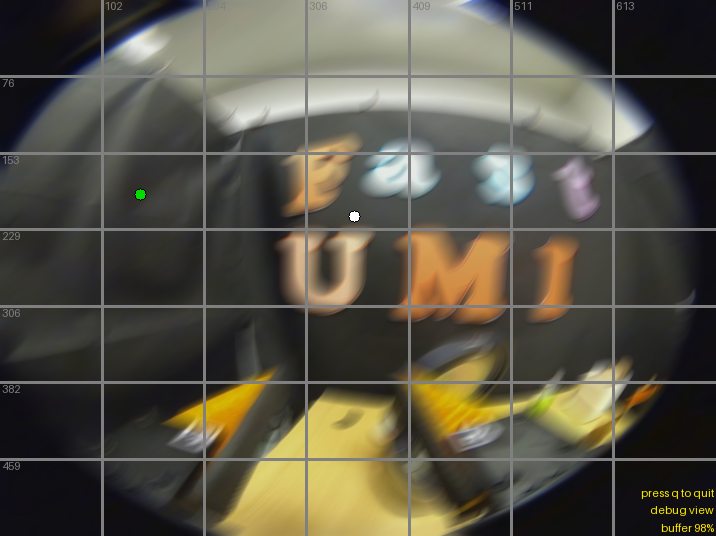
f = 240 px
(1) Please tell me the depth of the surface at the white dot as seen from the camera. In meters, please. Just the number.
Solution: 0.83
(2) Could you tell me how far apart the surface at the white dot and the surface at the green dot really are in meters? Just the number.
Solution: 0.72
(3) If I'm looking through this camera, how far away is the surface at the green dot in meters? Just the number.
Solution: 0.43
